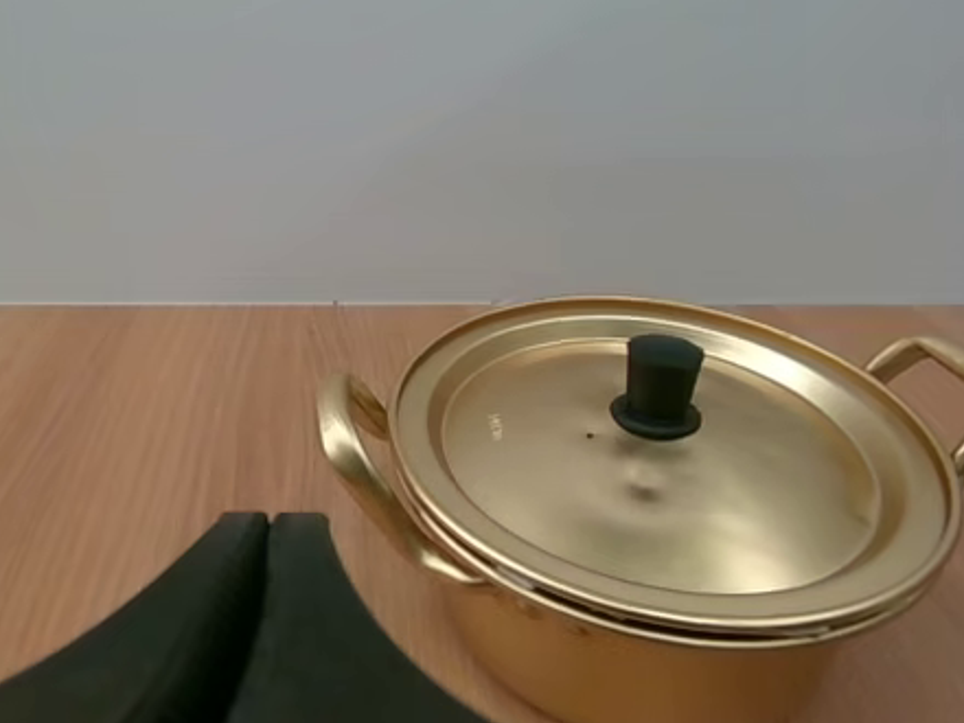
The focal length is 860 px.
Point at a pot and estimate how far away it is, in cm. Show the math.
Position in the image: (662, 629)
Edge pixels: (347, 482), (944, 564)
Size in pixels = √((944 - 347)² + (564 - 482)²) = 603 px
Actual size ≈ 15.6 cm
Distance = focal length · actual size / size in pixels = 860 · 15.6 / 603 = 22.2 cm
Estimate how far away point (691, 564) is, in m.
0.22
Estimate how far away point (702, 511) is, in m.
0.23
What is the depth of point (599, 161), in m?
0.47
